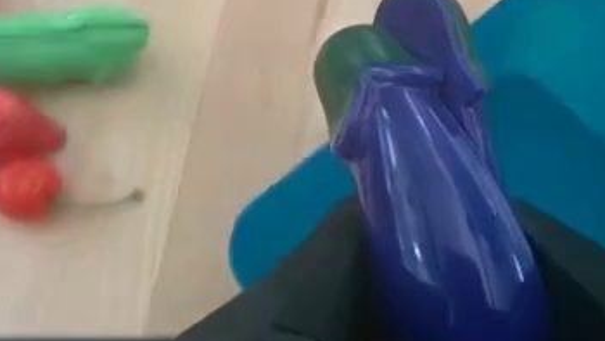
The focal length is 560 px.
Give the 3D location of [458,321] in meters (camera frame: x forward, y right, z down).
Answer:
(0.076, 0.021, 0.021)

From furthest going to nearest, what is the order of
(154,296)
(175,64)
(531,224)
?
(175,64) > (154,296) > (531,224)

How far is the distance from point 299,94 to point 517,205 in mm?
185

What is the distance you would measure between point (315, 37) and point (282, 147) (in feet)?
0.206

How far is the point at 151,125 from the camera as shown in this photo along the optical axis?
26.3cm

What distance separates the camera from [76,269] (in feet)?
0.789

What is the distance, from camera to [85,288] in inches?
9.35

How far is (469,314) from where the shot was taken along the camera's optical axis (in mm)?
75

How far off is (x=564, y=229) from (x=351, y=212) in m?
0.034

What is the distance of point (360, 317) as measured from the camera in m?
0.086

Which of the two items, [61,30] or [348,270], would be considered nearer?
[348,270]

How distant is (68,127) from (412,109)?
0.214m

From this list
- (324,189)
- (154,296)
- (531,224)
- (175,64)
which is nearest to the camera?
(531,224)

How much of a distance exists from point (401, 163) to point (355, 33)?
0.034 m

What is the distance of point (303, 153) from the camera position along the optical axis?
25.9cm

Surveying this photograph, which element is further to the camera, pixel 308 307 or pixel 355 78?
pixel 355 78

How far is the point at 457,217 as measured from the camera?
0.079 meters

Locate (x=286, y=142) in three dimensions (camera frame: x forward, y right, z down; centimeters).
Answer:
(26.0, -0.7, -1.3)

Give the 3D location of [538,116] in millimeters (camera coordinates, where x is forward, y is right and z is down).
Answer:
(264, 116, -26)

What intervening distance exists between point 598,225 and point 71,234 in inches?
9.04

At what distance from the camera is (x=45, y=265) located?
9.47 inches

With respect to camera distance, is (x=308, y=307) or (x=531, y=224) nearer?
(x=308, y=307)

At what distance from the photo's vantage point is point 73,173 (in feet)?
0.836
